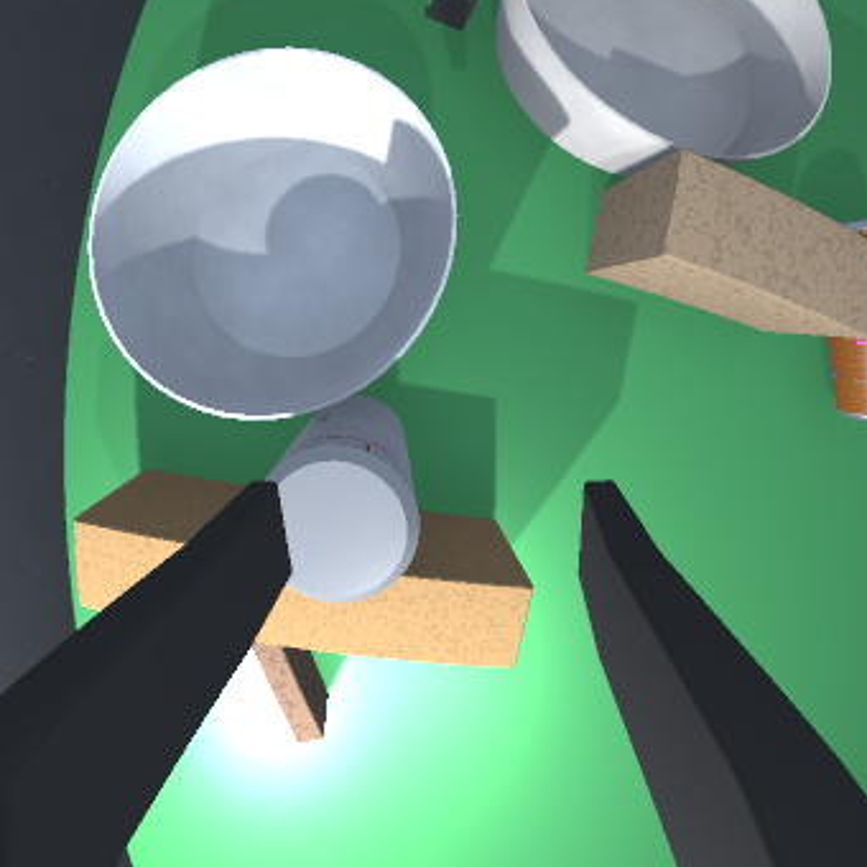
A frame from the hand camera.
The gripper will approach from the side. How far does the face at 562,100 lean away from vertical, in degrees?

4 degrees.

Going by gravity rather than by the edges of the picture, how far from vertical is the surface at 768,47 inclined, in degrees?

5 degrees.

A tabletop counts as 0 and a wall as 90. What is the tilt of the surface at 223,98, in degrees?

84 degrees.

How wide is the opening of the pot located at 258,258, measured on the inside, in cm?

14.3 centimeters.

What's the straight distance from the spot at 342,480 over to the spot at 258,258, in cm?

16.0 centimeters.

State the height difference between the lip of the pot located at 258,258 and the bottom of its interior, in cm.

8.1 centimeters.

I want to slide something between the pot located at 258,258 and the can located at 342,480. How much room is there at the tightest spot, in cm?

0.5 centimeters.

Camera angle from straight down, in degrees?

12 degrees.

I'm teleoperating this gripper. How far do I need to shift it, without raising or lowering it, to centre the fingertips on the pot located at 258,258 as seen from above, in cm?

9.8 centimeters.

